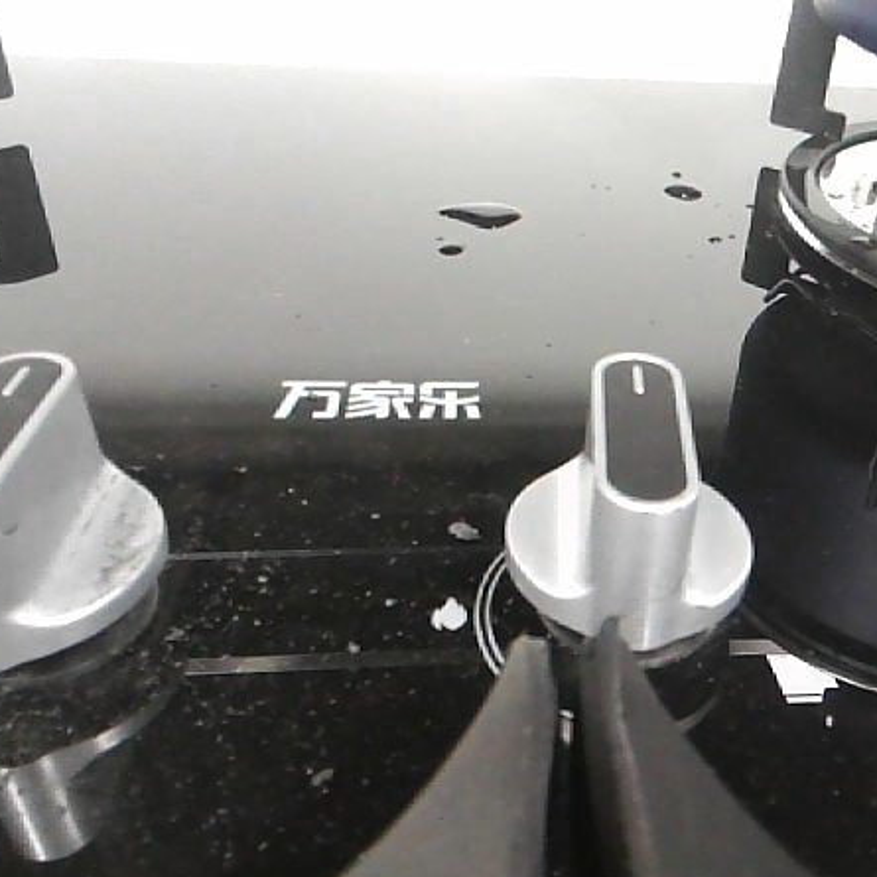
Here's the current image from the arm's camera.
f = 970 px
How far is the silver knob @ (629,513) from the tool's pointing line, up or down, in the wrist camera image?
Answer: up 0.012 metres
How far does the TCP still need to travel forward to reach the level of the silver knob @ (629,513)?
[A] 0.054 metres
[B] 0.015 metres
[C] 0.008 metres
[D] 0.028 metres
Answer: D
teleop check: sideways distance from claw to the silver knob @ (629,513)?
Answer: right 0.009 metres
